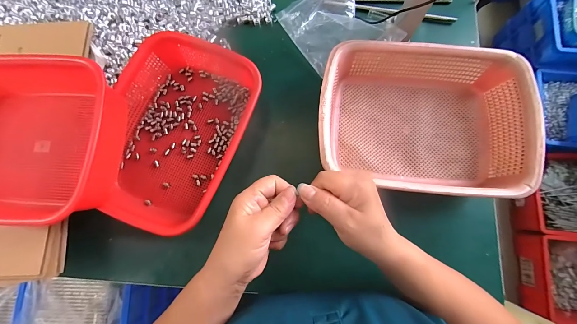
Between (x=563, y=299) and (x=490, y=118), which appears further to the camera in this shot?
(x=563, y=299)

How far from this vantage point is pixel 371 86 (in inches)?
18.01

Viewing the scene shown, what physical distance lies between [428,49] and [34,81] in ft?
2.012

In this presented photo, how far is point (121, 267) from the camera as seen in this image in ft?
1.393

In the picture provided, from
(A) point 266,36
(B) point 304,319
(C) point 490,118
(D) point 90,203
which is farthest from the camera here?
(A) point 266,36

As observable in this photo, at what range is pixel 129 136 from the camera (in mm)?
443

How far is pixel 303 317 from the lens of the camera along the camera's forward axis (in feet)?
0.835

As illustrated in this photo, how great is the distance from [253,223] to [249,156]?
218mm

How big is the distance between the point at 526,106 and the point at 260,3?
1.548 ft

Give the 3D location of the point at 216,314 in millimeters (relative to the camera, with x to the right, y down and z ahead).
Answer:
(-75, 159, 271)

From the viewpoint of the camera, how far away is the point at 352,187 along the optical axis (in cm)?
26.0

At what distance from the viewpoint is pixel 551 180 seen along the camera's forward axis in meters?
1.056

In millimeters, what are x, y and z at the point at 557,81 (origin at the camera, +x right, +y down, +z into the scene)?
(1159, -347, 1123)

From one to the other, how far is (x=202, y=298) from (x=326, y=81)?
311mm

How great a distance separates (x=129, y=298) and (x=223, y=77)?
2.236ft

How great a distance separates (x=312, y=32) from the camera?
1.536ft

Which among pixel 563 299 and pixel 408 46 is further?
pixel 563 299

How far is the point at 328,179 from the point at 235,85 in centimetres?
28.0

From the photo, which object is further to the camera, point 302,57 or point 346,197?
point 302,57

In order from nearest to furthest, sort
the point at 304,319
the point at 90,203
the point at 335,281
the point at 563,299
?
the point at 304,319 < the point at 90,203 < the point at 335,281 < the point at 563,299

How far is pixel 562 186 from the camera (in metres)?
1.030

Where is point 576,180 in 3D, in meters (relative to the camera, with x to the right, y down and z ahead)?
(1.138, 0.074, 1.030)

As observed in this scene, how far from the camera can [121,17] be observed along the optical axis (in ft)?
1.617
